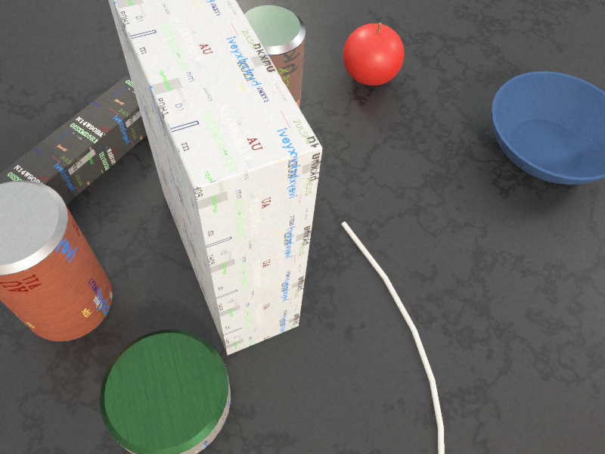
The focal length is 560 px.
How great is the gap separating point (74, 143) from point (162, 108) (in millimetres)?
249

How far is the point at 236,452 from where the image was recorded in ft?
1.27

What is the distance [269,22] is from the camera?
1.356ft

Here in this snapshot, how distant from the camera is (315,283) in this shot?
1.491ft

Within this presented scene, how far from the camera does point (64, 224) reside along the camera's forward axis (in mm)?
334

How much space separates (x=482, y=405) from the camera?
41.1cm

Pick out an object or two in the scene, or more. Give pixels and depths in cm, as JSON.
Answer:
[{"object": "bowl", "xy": [552, 126], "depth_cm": 55.0}, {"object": "can", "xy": [165, 394], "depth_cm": 36.9}, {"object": "box", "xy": [226, 158], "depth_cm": 23.8}]

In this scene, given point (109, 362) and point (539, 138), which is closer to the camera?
point (109, 362)

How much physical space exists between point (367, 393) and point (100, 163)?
11.70 inches

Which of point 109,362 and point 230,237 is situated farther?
point 109,362

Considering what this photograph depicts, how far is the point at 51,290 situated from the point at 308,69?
346 mm

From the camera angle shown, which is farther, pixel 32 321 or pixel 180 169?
pixel 32 321

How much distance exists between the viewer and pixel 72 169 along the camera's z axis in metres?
0.46

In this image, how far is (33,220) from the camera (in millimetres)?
331

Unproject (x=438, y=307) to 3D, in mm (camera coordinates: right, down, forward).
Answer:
(110, 65, 449)

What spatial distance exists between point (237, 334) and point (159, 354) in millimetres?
55

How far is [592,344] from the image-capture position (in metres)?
0.44

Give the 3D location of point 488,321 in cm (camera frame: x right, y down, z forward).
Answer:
(14.9, 7.6, 44.5)
